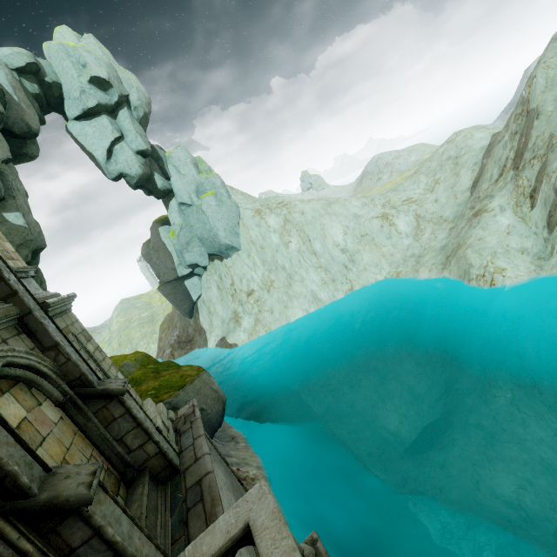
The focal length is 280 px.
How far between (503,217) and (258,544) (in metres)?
20.7

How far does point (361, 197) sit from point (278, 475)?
24.2m

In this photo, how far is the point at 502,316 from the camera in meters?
15.4

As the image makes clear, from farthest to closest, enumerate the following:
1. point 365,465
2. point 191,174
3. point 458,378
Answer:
point 191,174 → point 458,378 → point 365,465

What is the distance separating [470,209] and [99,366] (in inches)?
909

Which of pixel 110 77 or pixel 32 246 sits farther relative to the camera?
pixel 110 77

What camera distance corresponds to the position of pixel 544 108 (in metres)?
15.5

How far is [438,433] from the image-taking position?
60.3 feet

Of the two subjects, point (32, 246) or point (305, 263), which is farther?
point (305, 263)

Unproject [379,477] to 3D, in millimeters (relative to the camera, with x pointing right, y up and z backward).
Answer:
(5177, -10153, -14219)

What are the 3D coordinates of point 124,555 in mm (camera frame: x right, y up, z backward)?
(-2034, -3670, -3688)

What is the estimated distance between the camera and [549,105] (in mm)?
15336

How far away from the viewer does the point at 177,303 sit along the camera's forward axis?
32.2m

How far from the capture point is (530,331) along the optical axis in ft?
47.1

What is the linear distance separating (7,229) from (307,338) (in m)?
21.0

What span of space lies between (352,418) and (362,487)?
6.45m

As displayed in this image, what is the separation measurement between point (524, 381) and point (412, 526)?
9486mm

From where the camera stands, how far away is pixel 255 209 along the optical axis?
29.2m

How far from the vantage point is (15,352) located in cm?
509

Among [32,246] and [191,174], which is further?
[191,174]

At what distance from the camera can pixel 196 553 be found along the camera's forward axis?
3242mm

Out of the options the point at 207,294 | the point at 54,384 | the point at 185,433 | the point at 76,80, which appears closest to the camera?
the point at 54,384

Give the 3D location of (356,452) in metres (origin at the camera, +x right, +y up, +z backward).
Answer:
(4.64, -10.39, -16.58)
